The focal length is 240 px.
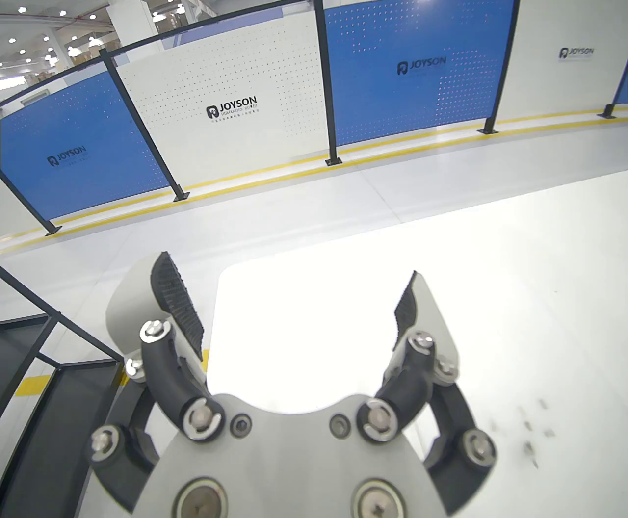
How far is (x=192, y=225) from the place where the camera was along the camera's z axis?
183.8 cm

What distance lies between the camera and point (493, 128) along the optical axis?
6.657 ft

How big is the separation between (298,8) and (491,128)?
1914 millimetres

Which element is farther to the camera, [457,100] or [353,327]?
[457,100]

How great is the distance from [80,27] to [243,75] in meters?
1.26

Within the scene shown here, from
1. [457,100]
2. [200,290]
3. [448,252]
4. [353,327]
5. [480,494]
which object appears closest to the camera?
[480,494]

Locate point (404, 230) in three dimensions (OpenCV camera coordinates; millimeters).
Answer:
(190, -56, 413)

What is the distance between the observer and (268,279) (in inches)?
15.22

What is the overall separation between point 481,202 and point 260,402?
67.84 inches

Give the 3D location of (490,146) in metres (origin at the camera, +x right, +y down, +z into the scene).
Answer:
(1.631, -0.970, 1.867)

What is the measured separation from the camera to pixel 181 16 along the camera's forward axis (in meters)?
1.48

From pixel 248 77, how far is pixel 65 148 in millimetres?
1602

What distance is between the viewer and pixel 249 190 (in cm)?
207.5

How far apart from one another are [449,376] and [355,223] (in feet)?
4.80

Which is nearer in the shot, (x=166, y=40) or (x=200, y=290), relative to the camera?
(x=200, y=290)

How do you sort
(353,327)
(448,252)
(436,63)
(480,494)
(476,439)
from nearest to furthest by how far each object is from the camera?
(476,439) < (480,494) < (353,327) < (448,252) < (436,63)

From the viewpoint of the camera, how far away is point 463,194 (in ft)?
4.90

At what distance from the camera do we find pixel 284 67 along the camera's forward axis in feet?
5.40

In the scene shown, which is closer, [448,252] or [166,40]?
[448,252]

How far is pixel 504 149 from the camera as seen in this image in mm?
1797

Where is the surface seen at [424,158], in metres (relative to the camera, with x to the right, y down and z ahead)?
(1.054, -0.851, 1.889)

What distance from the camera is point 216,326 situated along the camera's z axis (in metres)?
0.34

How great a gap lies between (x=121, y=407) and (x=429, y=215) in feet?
5.31
